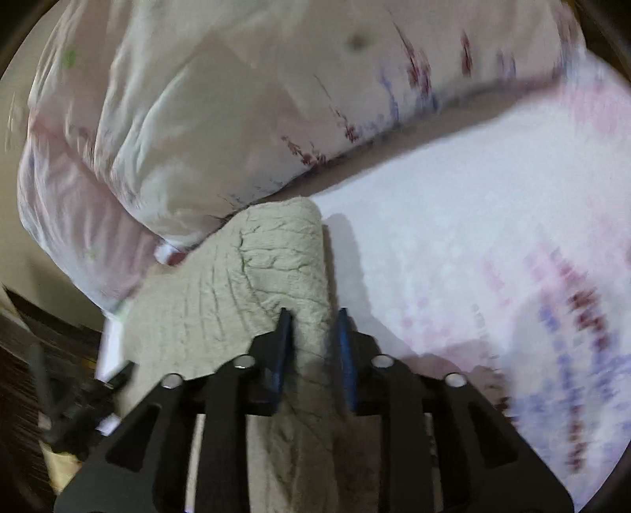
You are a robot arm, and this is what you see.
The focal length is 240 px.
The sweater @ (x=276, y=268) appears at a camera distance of 130 millimeters.
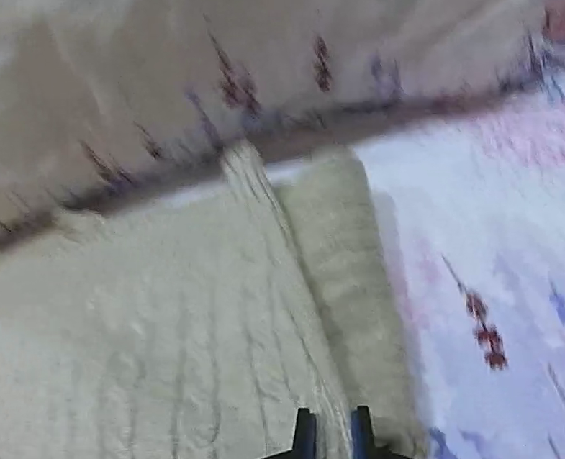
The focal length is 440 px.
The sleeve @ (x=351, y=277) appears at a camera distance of 177 millimeters.
